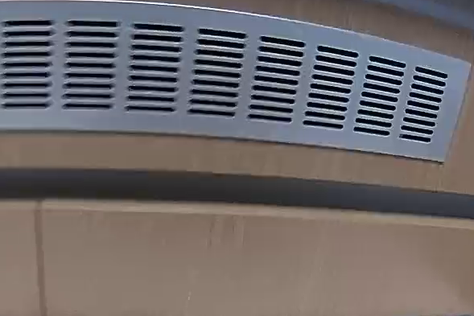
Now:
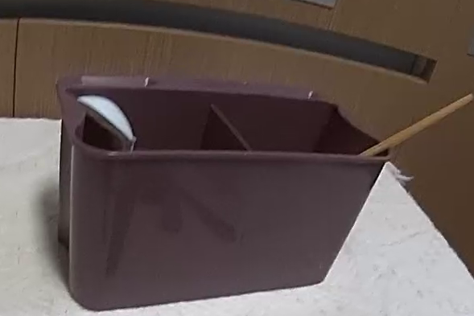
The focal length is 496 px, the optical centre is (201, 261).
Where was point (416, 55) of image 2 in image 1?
out of view
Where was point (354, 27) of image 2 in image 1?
[465, 183]
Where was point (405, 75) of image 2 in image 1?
out of view
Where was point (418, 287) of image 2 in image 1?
out of view
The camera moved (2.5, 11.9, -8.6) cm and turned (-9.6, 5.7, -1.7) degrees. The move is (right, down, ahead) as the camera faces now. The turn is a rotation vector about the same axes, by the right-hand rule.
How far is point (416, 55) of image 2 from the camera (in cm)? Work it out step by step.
Same point in image 1: out of view, so can't triangulate
Depth ≈ 48.6 cm
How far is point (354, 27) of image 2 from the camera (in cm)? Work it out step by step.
Same point in image 1: (465, 183)
Lens distortion: too large to triangulate
Depth ≈ 44.5 cm
